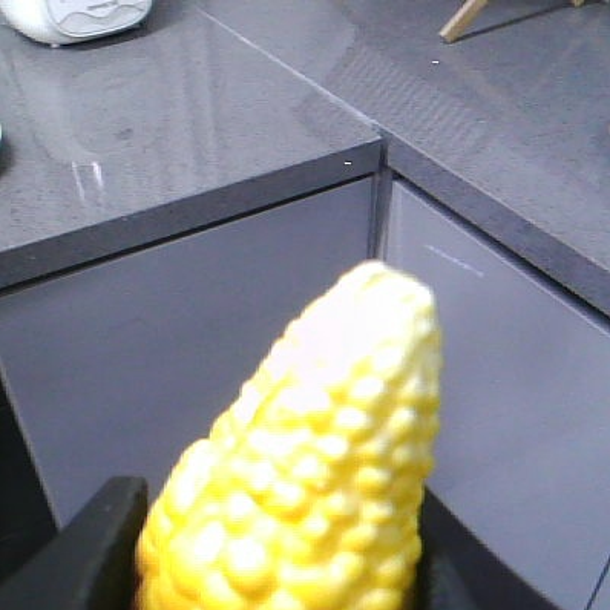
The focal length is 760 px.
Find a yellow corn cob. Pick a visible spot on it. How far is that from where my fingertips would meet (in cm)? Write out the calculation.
Where the fingertips would meet: at (269, 531), depth ≈ 12.0 cm
Yellow corn cob: at (279, 550), depth ≈ 8.4 cm
Forward = object depth − fingertip depth = 8.4 − 12.0 = -3.6 cm
Right of the fingertips ≈ 0.1 cm
Down from the fingertips ≈ -0.7 cm
Distance = √(forward² + right² + down²) = √((-3.6)² + 0.1² + (-0.7)²) = 3.7 cm
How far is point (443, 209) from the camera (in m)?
0.851
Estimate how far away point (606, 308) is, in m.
0.701
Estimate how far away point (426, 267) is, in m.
0.927
